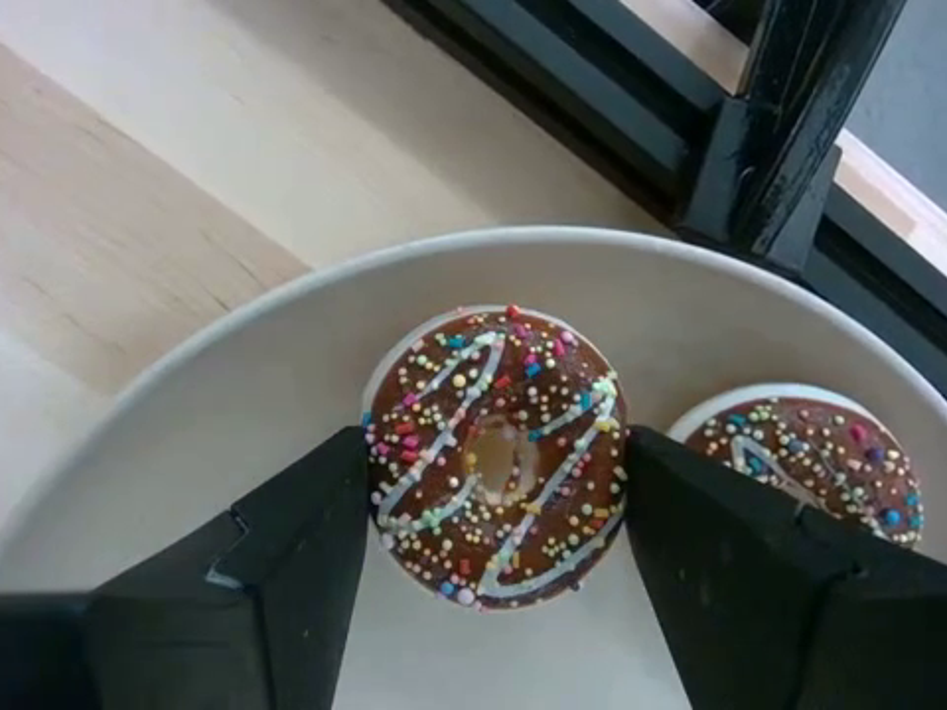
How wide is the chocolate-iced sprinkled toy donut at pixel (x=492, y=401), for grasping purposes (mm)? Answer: 38 mm
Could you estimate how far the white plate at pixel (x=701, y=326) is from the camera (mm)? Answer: 113 mm
